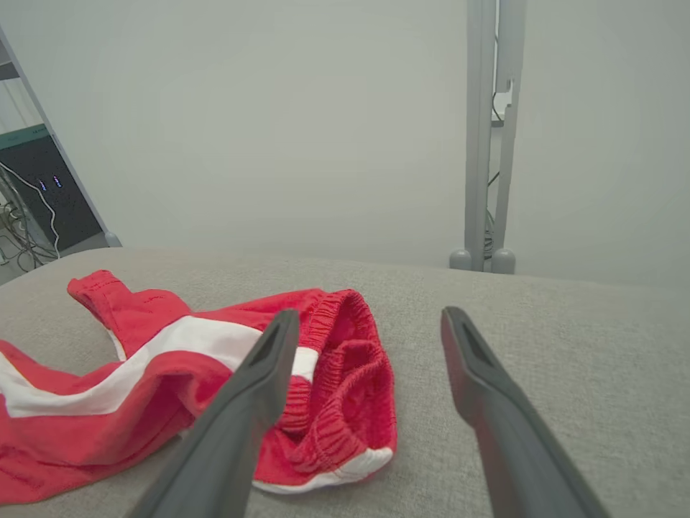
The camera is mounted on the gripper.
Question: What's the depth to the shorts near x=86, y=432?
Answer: 18.9 cm

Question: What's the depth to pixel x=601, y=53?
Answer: 44.6 cm

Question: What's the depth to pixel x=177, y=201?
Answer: 86.9 cm

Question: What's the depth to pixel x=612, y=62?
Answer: 44.4 cm

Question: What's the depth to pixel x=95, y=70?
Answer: 78.3 cm

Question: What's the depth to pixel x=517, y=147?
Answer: 53.5 cm

